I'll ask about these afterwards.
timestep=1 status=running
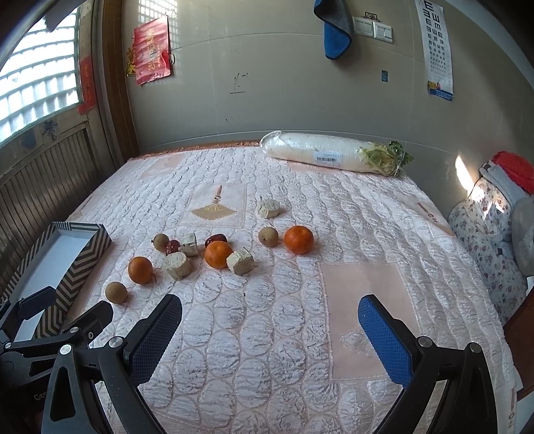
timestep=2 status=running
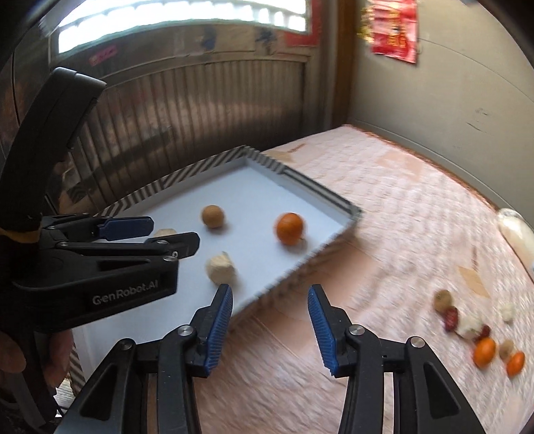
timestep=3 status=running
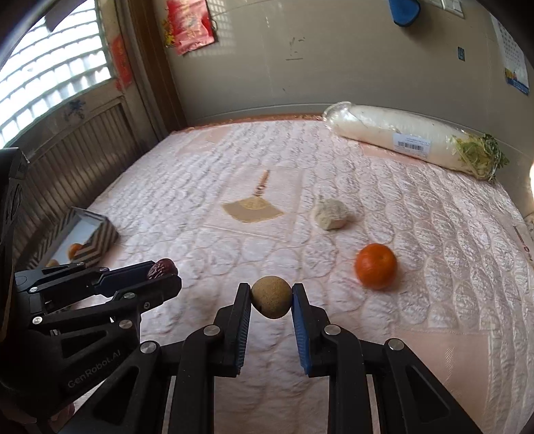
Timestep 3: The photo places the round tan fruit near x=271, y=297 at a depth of 104 mm.
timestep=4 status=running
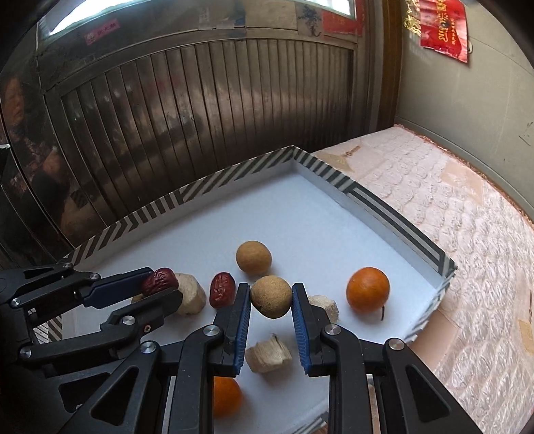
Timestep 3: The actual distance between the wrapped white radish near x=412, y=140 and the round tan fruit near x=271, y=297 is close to 299 mm.
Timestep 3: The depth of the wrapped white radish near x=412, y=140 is 242 mm.
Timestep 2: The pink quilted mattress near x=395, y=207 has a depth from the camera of 277 mm.
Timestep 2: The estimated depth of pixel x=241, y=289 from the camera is 182 mm.
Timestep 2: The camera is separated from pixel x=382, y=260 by 204 mm.
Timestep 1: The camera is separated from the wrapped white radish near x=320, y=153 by 416 mm.
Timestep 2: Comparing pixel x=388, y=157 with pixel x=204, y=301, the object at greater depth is pixel x=388, y=157.
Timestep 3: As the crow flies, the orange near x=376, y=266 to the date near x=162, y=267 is 157 mm.
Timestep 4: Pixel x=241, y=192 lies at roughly 241 mm from the camera.
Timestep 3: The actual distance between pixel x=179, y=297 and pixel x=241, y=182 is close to 172 mm.
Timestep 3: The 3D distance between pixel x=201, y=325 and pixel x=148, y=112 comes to 778 mm.
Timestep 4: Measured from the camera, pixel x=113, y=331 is 68 mm away.
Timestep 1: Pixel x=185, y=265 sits 220 mm from the camera.
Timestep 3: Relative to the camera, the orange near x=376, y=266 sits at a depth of 129 mm.
